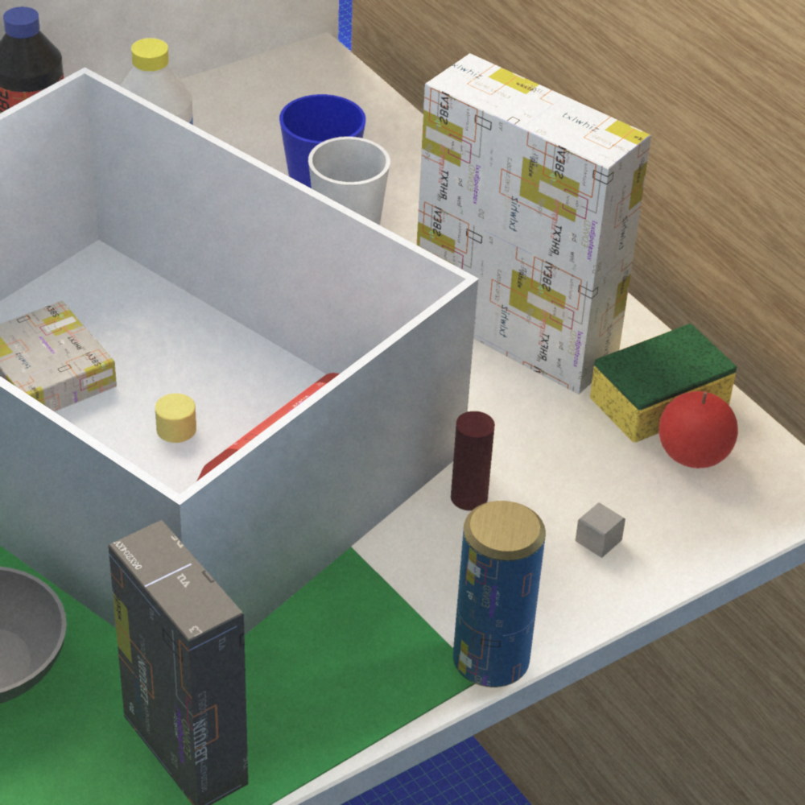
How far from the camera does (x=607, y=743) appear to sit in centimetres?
206.2

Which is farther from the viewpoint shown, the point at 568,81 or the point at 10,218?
the point at 568,81

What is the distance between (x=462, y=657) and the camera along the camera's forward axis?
131.4 centimetres

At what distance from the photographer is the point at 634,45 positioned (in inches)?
62.40

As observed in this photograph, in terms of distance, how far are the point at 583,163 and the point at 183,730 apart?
507 millimetres

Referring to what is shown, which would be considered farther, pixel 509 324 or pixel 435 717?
pixel 509 324

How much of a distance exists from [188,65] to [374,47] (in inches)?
7.94

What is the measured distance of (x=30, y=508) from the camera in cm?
134.1

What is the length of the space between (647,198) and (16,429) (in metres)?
0.612

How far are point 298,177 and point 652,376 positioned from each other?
0.379m

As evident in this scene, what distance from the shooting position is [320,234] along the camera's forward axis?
4.794 feet

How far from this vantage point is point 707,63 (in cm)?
151.4

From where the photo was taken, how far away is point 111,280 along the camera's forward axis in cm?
162.6

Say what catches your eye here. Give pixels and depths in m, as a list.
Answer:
- cylinder [472, 460]: 1.414 m
- can [497, 592]: 1.255 m

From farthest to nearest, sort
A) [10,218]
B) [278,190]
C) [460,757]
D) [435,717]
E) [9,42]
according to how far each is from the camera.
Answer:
[460,757] > [9,42] > [10,218] > [278,190] > [435,717]

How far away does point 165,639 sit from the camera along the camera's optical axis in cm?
116.1

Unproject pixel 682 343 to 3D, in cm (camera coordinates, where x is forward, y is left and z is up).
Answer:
(153.8, -22.1, 4.7)

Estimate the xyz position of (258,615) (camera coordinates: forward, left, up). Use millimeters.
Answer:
(1353, 100, -148)
